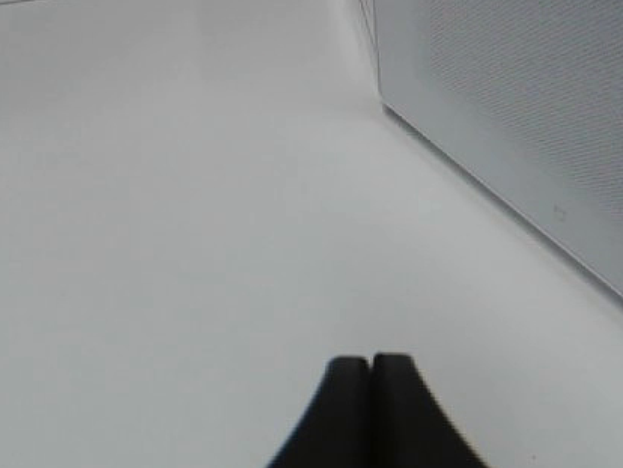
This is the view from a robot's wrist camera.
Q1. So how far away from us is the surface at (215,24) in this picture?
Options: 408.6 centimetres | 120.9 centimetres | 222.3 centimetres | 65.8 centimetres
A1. 65.8 centimetres

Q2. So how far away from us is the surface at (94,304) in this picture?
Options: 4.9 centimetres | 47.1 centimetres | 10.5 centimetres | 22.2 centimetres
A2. 47.1 centimetres

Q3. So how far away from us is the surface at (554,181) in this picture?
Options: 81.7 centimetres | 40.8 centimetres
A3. 40.8 centimetres

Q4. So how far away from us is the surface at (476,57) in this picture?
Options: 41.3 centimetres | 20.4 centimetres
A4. 41.3 centimetres

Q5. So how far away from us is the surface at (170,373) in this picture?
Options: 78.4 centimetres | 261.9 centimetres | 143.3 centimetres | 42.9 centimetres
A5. 42.9 centimetres

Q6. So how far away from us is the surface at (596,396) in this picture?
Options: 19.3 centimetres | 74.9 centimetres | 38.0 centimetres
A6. 38.0 centimetres

